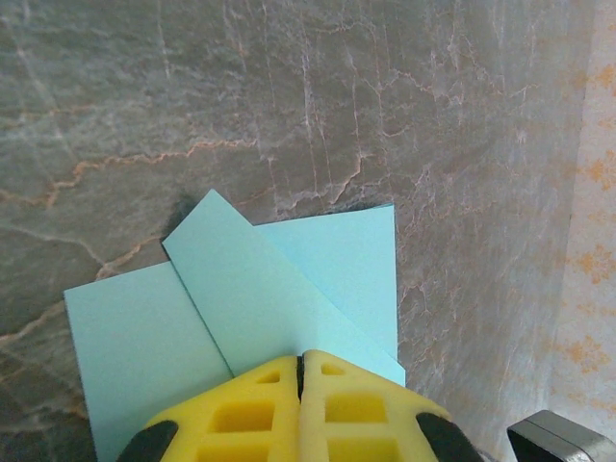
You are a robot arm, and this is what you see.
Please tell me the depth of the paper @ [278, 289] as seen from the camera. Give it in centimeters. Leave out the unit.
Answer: 8.6
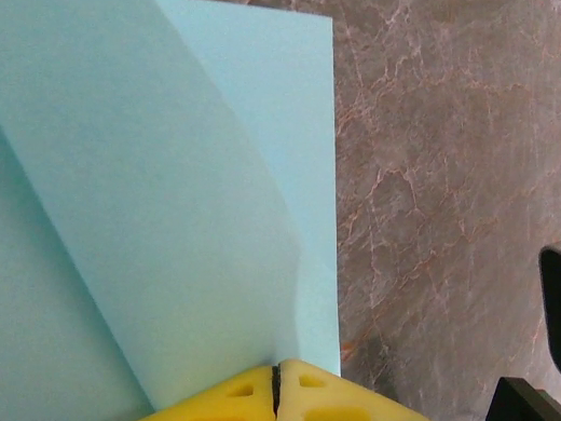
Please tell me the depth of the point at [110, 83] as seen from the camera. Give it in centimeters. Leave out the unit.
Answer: 6.4
